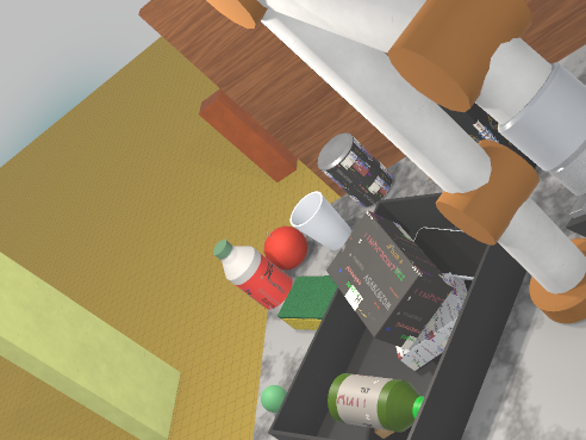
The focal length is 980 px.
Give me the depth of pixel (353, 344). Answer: Around 1.38 m.
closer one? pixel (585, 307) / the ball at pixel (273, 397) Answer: Pixel (585, 307).
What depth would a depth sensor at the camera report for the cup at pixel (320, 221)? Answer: Around 1.54 m.
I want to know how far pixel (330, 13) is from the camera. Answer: Around 0.83 m.
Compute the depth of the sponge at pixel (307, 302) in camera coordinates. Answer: Around 1.48 m.
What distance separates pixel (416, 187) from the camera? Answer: Around 1.53 m.
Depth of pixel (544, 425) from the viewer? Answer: Around 1.07 m.
